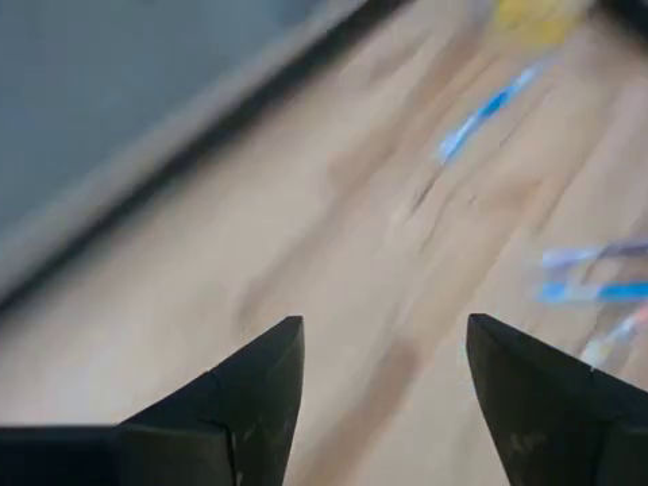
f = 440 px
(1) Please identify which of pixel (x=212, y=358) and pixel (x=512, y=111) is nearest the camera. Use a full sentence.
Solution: In this photo, of pixel (x=212, y=358) and pixel (x=512, y=111), the one closer to the camera is pixel (x=212, y=358).
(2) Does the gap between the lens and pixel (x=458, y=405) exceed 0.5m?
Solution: No
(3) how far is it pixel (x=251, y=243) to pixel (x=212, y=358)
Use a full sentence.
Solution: The distance separating pixel (x=251, y=243) and pixel (x=212, y=358) is roughly 0.086m.
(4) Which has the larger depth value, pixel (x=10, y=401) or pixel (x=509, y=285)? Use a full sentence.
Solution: As for pixel (x=10, y=401) and pixel (x=509, y=285), the farther away is pixel (x=509, y=285).
